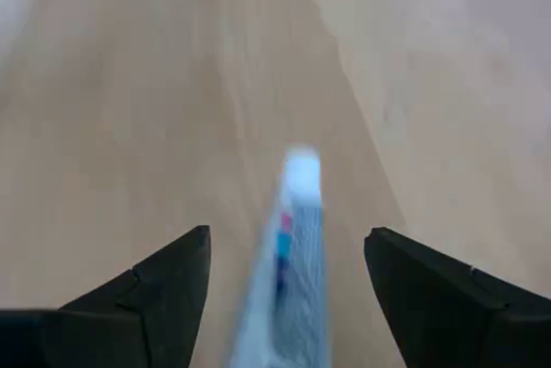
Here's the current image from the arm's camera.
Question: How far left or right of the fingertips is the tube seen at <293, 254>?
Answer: Right 0.5 cm

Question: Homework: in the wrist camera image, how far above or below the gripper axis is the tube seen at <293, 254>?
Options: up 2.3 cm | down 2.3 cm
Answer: down 2.3 cm

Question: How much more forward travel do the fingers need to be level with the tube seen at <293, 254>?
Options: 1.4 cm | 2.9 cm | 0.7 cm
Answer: 2.9 cm

